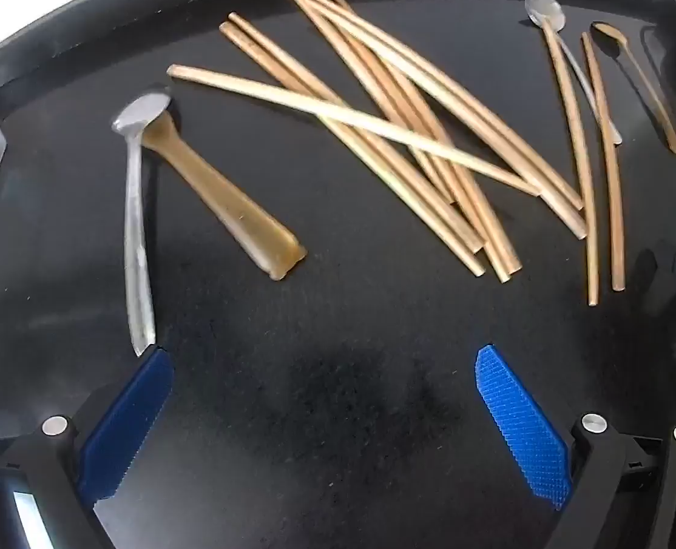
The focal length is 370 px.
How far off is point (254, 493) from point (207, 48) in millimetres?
322

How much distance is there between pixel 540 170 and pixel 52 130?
38.2 centimetres

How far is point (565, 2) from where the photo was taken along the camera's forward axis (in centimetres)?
29.2

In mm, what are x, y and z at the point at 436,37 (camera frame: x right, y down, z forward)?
(86, -196, 261)

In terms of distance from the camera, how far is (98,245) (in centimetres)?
21.0

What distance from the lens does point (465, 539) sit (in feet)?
0.549

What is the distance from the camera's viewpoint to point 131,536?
0.160 metres

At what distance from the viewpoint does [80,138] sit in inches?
9.15

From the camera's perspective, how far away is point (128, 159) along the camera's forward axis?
0.227m

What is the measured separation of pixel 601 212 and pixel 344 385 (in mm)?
218

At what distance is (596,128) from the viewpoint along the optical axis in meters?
0.243

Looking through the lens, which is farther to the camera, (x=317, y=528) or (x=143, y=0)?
(x=143, y=0)

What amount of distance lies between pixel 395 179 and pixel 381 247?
4.0 centimetres

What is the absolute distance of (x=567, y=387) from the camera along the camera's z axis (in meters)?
0.192

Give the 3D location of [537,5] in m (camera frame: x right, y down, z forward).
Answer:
(0.205, -0.260, 0.260)

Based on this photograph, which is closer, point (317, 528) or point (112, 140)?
point (317, 528)

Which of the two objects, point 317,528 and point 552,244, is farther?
point 552,244

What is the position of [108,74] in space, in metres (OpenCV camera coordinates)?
(-0.202, -0.174, 0.250)

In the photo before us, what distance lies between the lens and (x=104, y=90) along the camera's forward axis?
24.5cm

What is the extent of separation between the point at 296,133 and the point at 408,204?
87mm

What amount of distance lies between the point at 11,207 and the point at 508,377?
345mm
